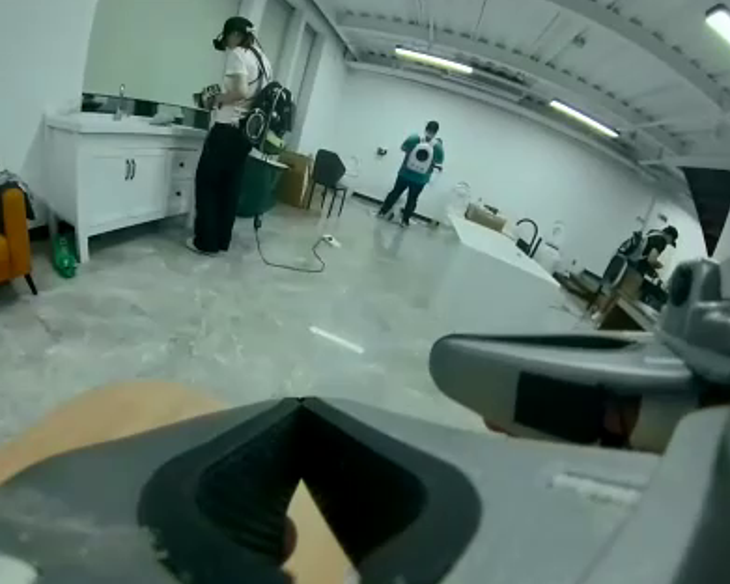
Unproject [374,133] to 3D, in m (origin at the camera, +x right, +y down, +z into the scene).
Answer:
(0.266, -2.784, 4.589)

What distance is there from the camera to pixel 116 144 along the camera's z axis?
0.982 metres

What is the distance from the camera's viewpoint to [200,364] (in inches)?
38.15

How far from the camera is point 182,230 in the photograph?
1793 millimetres

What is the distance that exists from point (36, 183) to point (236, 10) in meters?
2.433

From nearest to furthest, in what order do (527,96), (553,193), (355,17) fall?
(355,17), (527,96), (553,193)

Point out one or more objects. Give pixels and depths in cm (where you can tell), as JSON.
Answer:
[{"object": "white cabinet", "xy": [126, 172], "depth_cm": 112.0}, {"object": "wooden table", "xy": [40, 452]}, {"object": "person", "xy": [230, 146], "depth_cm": 137.0}]

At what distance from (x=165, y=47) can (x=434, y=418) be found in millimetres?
3031

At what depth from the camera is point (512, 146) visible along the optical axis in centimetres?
430.3

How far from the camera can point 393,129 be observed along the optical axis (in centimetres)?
452.2

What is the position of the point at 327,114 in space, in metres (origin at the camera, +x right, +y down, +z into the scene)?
(-0.527, -3.059, 4.284)

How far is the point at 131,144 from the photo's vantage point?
1.071 metres

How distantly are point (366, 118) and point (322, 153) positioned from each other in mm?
2171

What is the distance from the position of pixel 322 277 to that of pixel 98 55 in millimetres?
2222

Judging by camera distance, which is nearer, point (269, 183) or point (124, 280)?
point (124, 280)

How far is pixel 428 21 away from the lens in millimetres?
2675

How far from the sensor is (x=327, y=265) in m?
2.154

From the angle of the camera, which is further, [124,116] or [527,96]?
[527,96]
